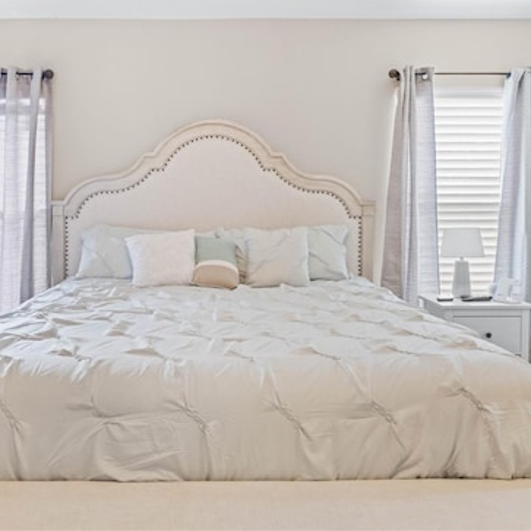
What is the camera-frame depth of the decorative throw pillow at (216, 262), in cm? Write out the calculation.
Opposite edges: (213, 236), (213, 287)
True size parallel to the image plane: about 28.5 cm
Apparent size = 287 - 236 = 51 px
Focal length: about 620 px
Distance from the camera = focal length * true size / apparent size = 620 * 28.5 / 51 = 346.5 cm
